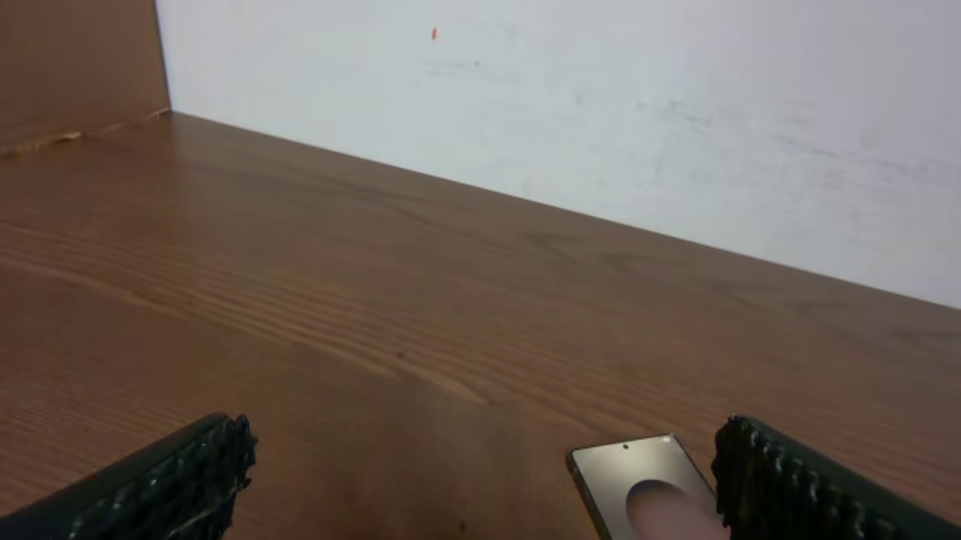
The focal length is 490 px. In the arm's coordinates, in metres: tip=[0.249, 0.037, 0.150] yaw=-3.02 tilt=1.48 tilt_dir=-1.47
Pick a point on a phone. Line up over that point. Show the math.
Phone: at (638, 479)
Going straight down, the gripper lands: below the image
Offset right in the image ≈ 0.120 m
Offset up in the image ≈ 0.112 m
Image right, in the arm's axes = (cos(yaw), sin(yaw)) = (cos(-3.02), sin(-3.02)) = (-0.993, -0.121)
Image up, in the arm's axes = (-sin(yaw), cos(yaw)) = (0.121, -0.993)
Move = offset right × image right + offset up × image up = 0.120 × (-0.993, -0.121) + 0.112 × (0.121, -0.993) = (-0.106, -0.126) m
Target = tip + move = (0.249, 0.037) + (-0.106, -0.126) = (0.143, -0.089) m
Distance to move = √((-0.106)² + (-0.126)²) = 0.165 m
Lined up already (within 0.02 m)? 0.165 ≥ 0.02, so no
